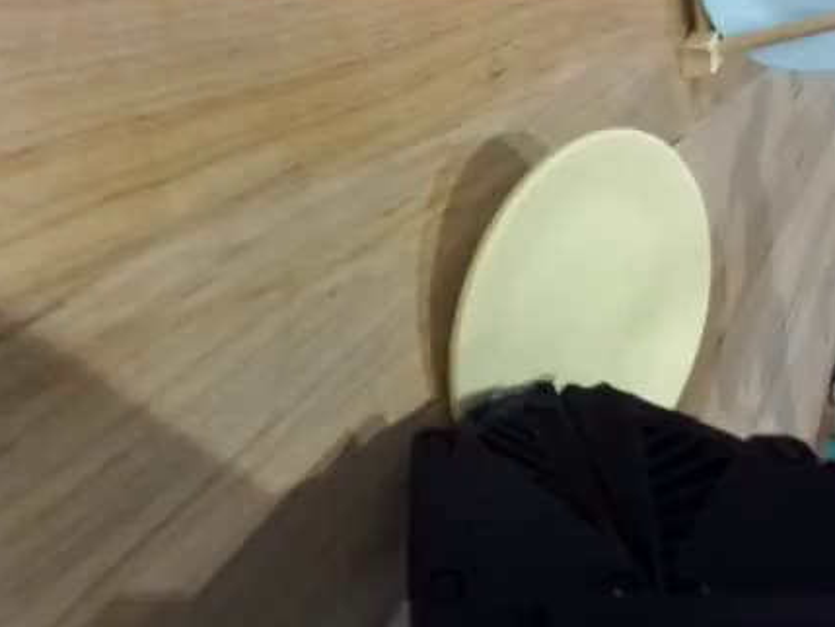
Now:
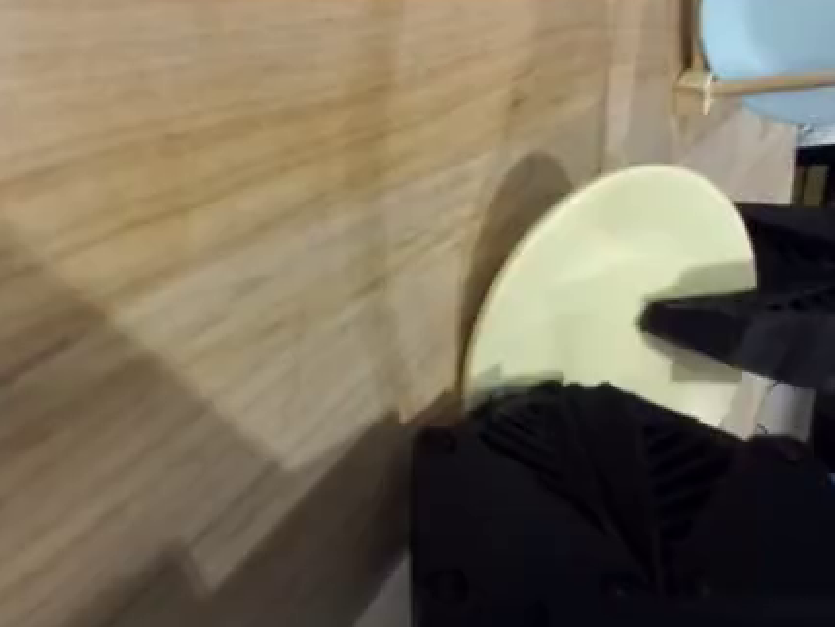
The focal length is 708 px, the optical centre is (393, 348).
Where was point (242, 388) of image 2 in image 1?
[234, 347]
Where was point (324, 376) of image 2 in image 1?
[317, 337]
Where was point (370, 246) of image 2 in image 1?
[353, 214]
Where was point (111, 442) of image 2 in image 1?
[111, 394]
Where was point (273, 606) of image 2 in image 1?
[287, 554]
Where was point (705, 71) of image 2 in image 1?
[710, 30]
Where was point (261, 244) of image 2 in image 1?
[241, 213]
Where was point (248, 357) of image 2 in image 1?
[237, 318]
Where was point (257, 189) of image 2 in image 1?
[232, 163]
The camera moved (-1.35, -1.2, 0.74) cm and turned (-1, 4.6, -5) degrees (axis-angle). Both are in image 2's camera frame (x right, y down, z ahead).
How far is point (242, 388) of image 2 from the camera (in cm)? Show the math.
Same point in image 1: (234, 347)
Lens distortion: small
Without the rotation = (234, 347) rotated by (1, -4.6, 5) degrees = (174, 318)
Parallax in y = 318 - 388 = -70 px
Pixels from centre = 318 - 348 = -30 px
Depth = (focal length · move down - pixels from centre · move ahead) / parallax = (708 · (-1.2) - (-30) · 0.74) / (-70) = (-849.6 - (-22.2)) / (-70) = -827.4 / (-70) = 11.8 cm
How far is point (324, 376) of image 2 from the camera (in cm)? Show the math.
Same point in image 1: (317, 337)
Lens distortion: small
Without the rotation = (317, 337) rotated by (1, -4.6, 5) degrees = (261, 315)
Parallax in x = 261 - 324 = -63 px
Pixels from centre = 261 - 393 = -132 px
Depth = (focal length · move right - pixels from centre · move ahead) / parallax = (708 · (-1.35) - (-132) · 0.74) / (-63) = (-955.8 - (-97.68)) / (-63) = -858.12 / (-63) = 13.6 cm
